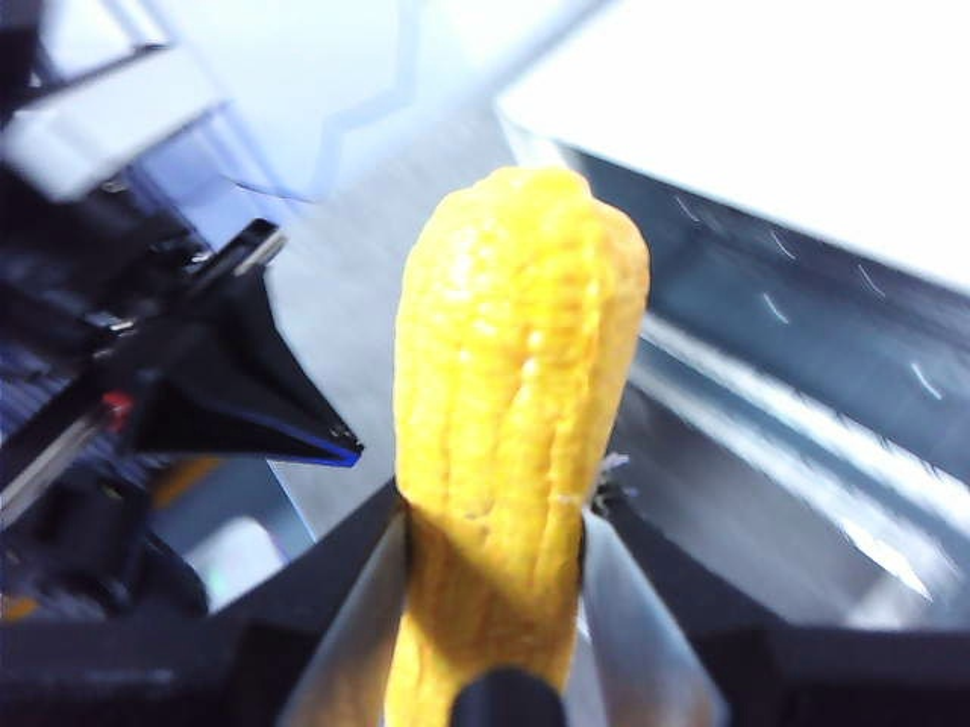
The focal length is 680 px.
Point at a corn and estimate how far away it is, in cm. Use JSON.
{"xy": [513, 409], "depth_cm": 10.0}
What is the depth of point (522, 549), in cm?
10.7
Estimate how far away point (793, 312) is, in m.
0.456
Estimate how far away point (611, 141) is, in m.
0.328
